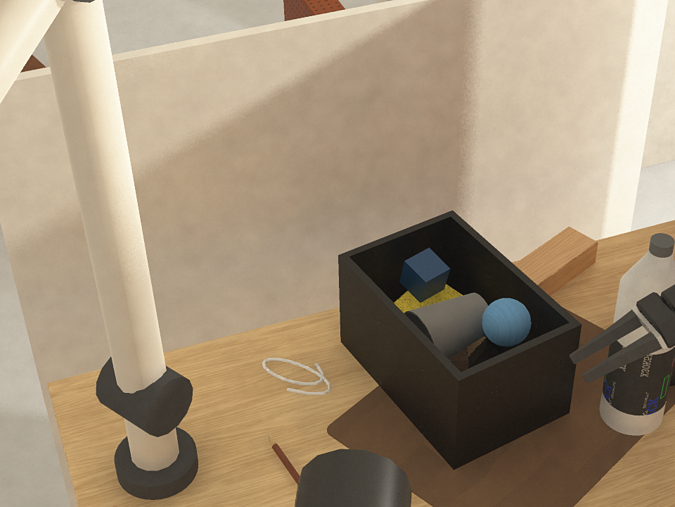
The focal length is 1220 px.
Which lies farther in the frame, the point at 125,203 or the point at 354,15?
the point at 354,15

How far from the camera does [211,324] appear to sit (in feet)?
6.840

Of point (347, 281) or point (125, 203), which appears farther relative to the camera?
point (347, 281)

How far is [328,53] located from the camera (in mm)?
1842

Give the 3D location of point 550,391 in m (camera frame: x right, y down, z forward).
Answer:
(0.294, 0.190, 1.675)

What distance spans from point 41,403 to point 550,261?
60.96 inches

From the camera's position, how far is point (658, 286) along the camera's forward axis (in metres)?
1.543

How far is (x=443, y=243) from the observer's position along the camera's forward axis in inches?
72.45

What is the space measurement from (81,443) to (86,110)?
619 mm

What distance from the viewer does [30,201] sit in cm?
181.3

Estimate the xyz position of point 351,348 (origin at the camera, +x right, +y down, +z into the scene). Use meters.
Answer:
(0.022, 0.143, 1.827)

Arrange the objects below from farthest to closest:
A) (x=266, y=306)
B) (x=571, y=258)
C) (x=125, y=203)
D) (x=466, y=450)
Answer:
(x=266, y=306) > (x=571, y=258) > (x=466, y=450) > (x=125, y=203)

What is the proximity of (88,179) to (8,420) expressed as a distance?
1780 millimetres

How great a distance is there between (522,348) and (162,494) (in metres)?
0.515

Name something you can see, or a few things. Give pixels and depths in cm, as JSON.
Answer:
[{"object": "block", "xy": [559, 260], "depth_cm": 192.6}, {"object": "bottle", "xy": [650, 374], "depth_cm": 162.1}]

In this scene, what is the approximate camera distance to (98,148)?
1.293 meters

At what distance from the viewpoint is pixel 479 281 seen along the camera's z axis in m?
1.806

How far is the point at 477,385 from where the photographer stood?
1574 millimetres
